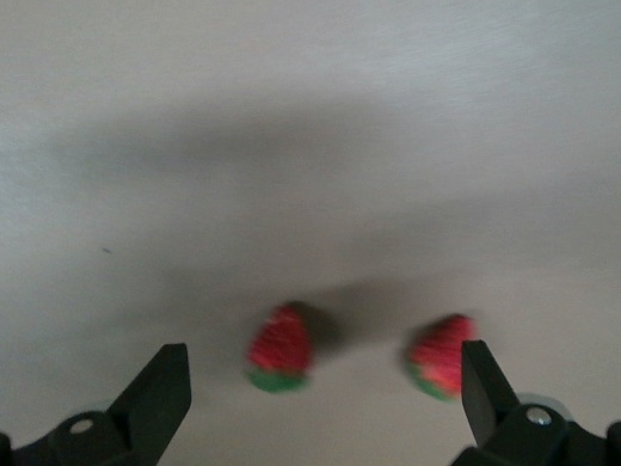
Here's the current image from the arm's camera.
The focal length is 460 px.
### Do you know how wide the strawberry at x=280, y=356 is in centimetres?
Roughly 2.8 centimetres.

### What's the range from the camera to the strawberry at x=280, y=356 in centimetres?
Roughly 21.0 centimetres.

